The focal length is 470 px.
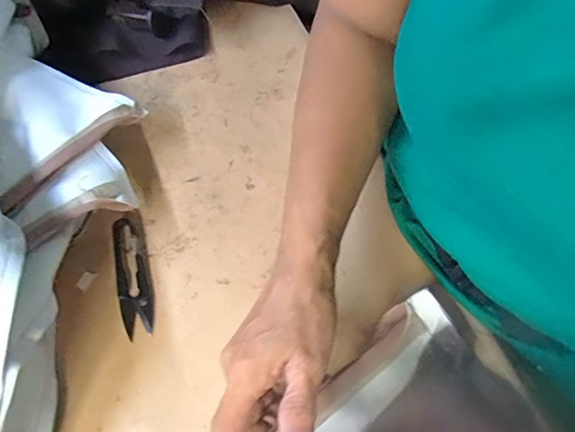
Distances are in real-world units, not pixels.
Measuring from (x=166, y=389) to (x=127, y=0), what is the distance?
0.408 metres

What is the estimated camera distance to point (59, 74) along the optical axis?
431 millimetres

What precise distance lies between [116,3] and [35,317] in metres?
0.356

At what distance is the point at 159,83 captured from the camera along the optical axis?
18.51 inches

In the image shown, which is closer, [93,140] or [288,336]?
[288,336]

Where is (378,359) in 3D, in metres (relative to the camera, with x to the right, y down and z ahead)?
(0.058, 0.091, 0.300)

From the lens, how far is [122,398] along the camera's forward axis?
1.059 feet

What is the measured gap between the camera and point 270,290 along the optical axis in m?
0.277

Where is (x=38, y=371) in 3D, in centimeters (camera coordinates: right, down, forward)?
(-16.5, 10.3, 31.0)

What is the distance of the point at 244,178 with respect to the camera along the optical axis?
1.340ft

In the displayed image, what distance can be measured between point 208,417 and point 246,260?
0.117 metres

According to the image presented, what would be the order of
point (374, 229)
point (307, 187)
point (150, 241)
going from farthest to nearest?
point (374, 229)
point (150, 241)
point (307, 187)

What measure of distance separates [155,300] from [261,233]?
3.81 inches

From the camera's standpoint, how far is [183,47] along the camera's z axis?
1.609 feet

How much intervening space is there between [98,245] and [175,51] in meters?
0.226

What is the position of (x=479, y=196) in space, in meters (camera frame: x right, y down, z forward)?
(0.098, -0.010, 0.241)

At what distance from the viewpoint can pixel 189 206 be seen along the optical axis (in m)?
0.398

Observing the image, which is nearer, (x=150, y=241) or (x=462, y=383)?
(x=462, y=383)

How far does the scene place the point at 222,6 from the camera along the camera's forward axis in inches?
19.55

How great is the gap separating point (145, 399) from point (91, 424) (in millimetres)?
37

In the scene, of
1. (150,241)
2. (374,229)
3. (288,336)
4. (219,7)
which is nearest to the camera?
(288,336)

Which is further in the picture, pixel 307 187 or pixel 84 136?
pixel 84 136

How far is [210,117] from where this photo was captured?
0.447m
